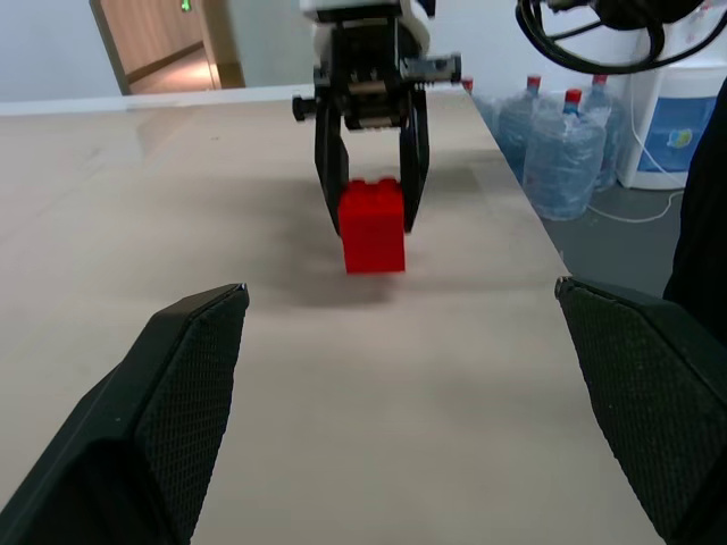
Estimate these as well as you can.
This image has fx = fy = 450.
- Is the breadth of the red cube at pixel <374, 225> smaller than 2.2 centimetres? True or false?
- false
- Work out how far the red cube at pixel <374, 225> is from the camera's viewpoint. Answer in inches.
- about 8.8 inches
